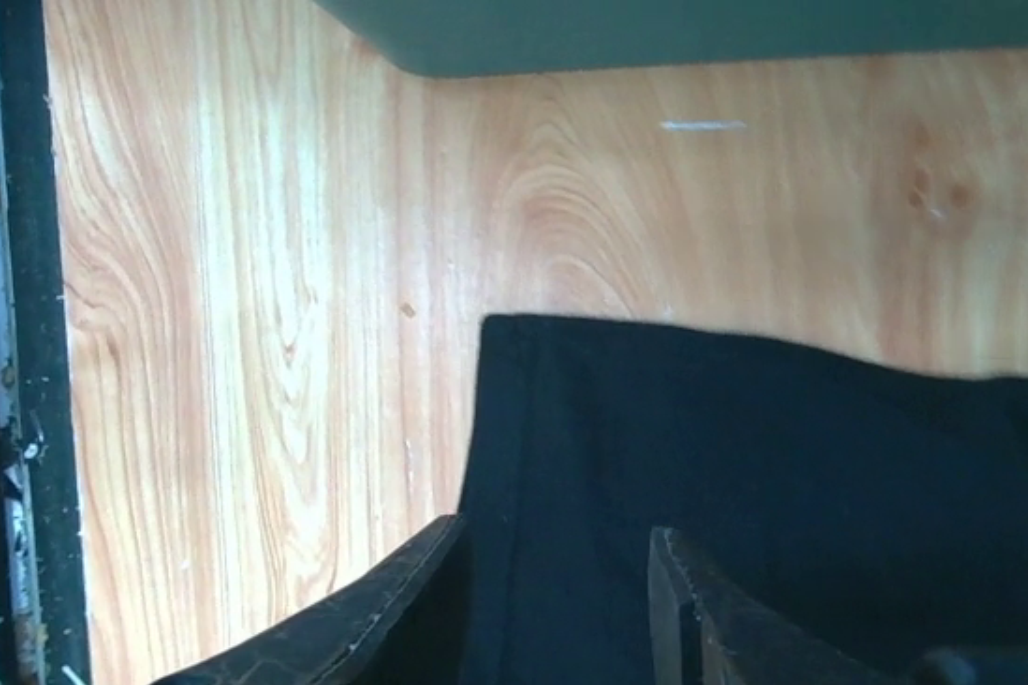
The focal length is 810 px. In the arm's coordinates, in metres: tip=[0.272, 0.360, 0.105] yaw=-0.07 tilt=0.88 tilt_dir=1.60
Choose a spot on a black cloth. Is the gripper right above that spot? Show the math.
Black cloth: pixel (881, 491)
Going straight down, the gripper lands at: (609, 505)
Offset right in the picture ~ 0.076 m
Offset up in the picture ~ 0.003 m
Picture right, in the arm's axes = (cos(yaw), sin(yaw)) = (cos(-0.07), sin(-0.07)) = (0.998, -0.070)
Picture up, in the arm's axes = (-sin(yaw), cos(yaw)) = (0.070, 0.998)
Move = offset right * picture right + offset up * picture up = 0.076 * (0.998, -0.070) + 0.003 * (0.070, 0.998) = (0.076, -0.002) m
New position = tip + move = (0.272, 0.360) + (0.076, -0.002) = (0.348, 0.358) m
Length of the move = sqrt(0.076**2 + (-0.002)**2) = 0.076 m
Lined up (within 0.02 m)? 0.076 >= 0.02, so no
